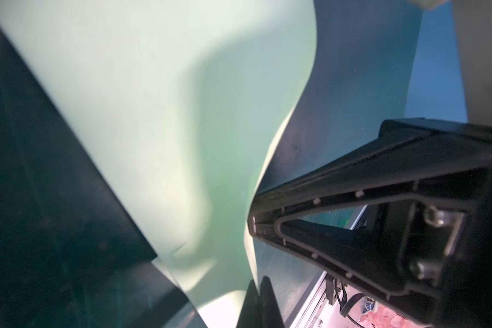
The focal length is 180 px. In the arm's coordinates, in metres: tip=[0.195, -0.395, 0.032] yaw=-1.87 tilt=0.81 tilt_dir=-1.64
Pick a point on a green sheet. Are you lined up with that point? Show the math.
Green sheet: at (173, 82)
Going straight down, the gripper lands at: (233, 258)
Error right in the image: about -0.029 m
Error up in the image: about 0.083 m
Image right, in the arm's axes = (cos(yaw), sin(yaw)) = (cos(-1.87), sin(-1.87)) = (-0.295, -0.956)
Image up, in the arm's axes = (-sin(yaw), cos(yaw)) = (0.956, -0.295)
Move = error right * image right + error up * image up = -0.029 * (-0.295, -0.956) + 0.083 * (0.956, -0.295) = (0.088, 0.003) m
Goal = tip + move = (0.195, -0.395) + (0.088, 0.003) = (0.283, -0.392) m
Length of the move = sqrt(0.088^2 + 0.003^2) = 0.088 m
Lined up (within 0.02 m)? 0.088 >= 0.02, so no
